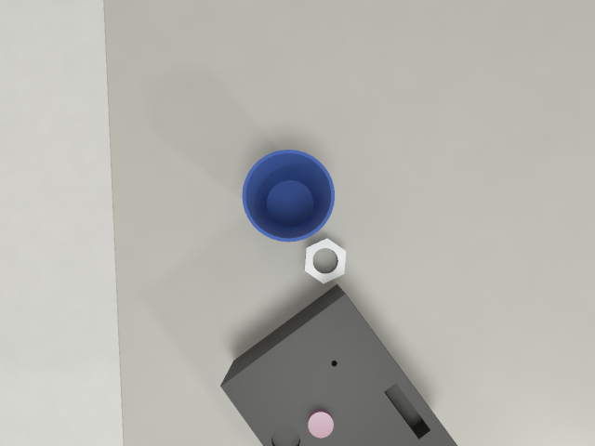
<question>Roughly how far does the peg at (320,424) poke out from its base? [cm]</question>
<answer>about 0.7cm</answer>
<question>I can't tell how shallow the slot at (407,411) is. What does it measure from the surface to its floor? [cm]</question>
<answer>about 2.2cm</answer>
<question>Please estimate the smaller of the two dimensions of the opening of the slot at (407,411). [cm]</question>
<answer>about 1.3cm</answer>
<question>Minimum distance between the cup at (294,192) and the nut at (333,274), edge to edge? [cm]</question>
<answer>about 1.7cm</answer>
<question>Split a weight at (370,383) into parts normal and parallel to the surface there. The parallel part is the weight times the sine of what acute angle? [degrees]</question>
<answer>about 0 degrees</answer>
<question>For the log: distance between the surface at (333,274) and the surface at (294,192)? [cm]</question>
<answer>about 9.1cm</answer>
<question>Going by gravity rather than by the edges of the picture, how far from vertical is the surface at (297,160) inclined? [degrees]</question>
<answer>about 8 degrees</answer>
